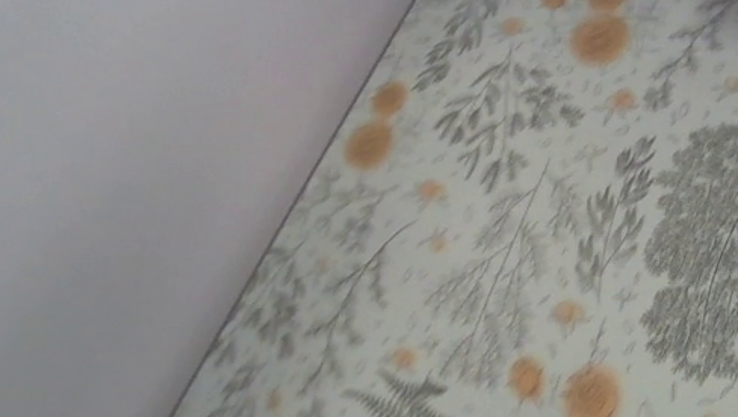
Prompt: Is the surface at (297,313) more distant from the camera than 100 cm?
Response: No

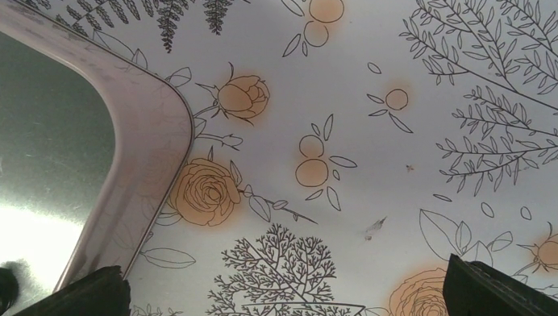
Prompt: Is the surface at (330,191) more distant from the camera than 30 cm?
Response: No

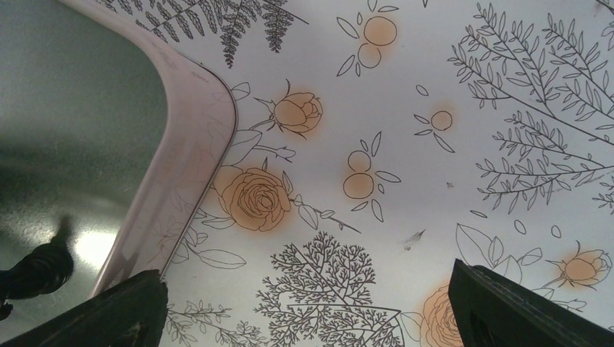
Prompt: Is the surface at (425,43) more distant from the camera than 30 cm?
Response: No

